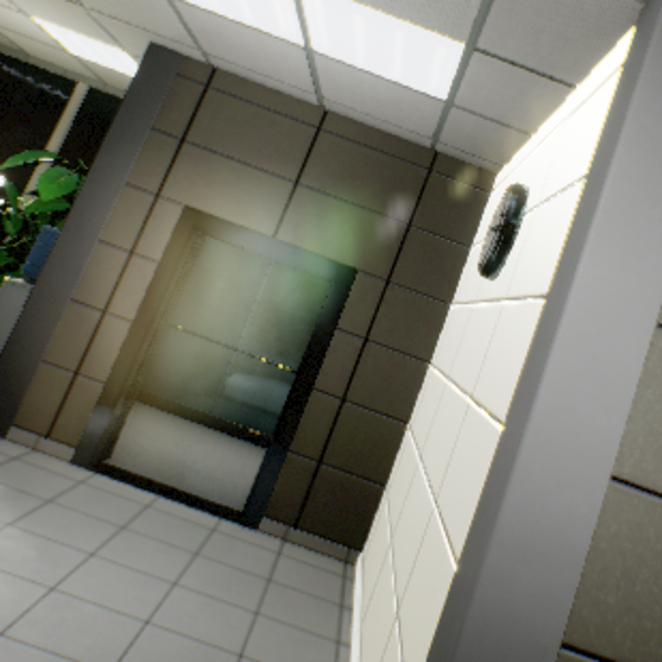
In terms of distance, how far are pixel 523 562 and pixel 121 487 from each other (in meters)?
4.12

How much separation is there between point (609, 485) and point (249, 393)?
6415 millimetres

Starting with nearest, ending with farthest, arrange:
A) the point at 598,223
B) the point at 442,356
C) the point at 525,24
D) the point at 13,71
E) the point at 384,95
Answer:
the point at 598,223, the point at 525,24, the point at 384,95, the point at 442,356, the point at 13,71

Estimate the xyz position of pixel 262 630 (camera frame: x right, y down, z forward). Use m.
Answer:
(-0.33, 1.60, 4.29)

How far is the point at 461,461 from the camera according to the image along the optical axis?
3099 millimetres

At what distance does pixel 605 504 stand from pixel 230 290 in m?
6.55

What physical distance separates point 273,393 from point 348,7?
5463mm

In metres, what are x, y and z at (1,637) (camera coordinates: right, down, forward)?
(-1.36, 1.25, 3.50)

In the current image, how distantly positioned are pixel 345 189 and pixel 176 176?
4.53 feet

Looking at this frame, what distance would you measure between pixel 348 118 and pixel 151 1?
5.84 feet

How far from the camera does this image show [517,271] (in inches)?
128

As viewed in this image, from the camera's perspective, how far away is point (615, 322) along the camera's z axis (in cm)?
211

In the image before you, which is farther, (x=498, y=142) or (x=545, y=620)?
(x=498, y=142)

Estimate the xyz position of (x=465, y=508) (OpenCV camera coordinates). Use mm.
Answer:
(530, 651, 2728)

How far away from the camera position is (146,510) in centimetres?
541

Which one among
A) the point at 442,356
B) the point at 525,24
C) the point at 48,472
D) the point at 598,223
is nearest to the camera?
the point at 598,223

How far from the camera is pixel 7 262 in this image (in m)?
7.71

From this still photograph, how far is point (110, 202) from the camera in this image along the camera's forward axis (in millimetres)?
5746

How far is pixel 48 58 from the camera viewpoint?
8304 millimetres

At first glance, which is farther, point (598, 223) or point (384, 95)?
point (384, 95)

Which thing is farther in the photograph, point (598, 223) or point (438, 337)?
point (438, 337)

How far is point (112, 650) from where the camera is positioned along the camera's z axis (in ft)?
12.0

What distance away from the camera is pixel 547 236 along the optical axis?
2.84m
